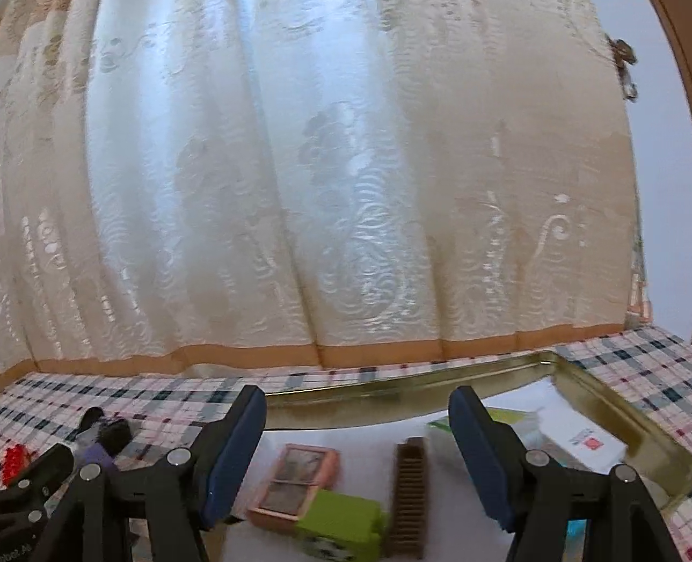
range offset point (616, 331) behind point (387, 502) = 0.182 metres
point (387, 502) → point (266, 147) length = 0.351 metres
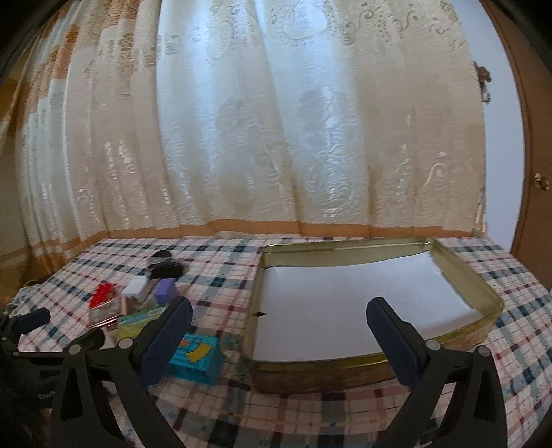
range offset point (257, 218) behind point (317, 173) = 0.067 metres
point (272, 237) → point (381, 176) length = 0.259 metres
